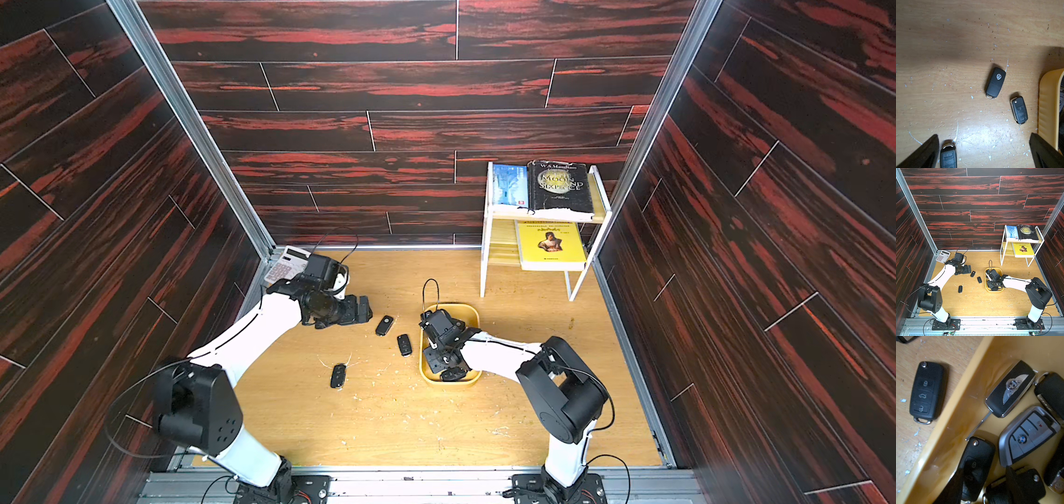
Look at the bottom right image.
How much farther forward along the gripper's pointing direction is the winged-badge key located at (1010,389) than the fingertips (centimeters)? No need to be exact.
4 centimeters

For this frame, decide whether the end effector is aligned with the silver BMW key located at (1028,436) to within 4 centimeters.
nope

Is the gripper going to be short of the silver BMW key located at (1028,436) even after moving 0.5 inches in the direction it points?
yep

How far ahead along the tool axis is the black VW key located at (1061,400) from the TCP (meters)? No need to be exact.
0.04 meters

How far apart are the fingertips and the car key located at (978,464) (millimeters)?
9 millimeters

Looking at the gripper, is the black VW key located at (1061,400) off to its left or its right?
right

